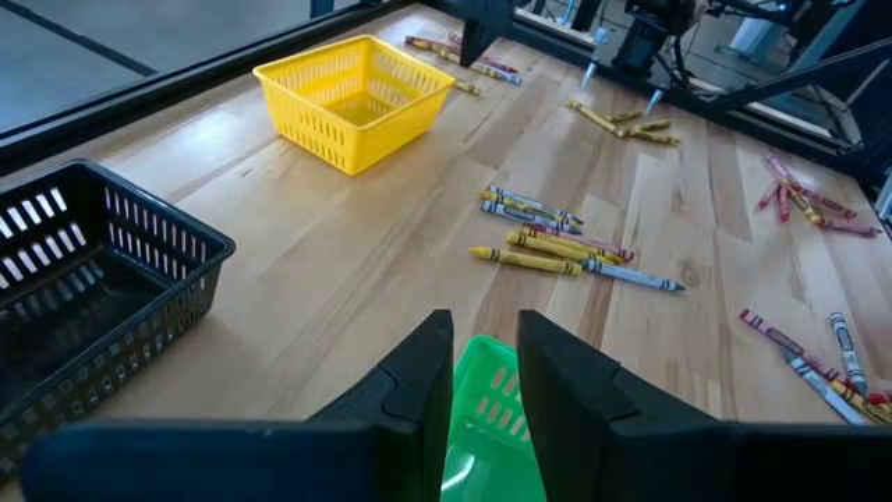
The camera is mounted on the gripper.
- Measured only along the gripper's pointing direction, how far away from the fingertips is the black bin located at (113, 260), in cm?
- Around 15.5 centimetres.
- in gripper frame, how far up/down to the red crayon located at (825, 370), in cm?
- Down 14.7 centimetres.
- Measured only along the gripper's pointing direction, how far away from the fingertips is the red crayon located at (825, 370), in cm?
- Around 19.9 centimetres.
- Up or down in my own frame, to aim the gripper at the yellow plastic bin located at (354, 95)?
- Up.
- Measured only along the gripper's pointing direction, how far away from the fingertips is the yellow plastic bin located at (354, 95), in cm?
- Around 40.0 centimetres.
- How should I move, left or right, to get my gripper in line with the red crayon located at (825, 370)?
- Right.
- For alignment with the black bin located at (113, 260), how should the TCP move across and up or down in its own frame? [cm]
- Left 21.3 centimetres and down 4.0 centimetres.
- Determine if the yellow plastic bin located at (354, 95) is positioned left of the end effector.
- Yes.
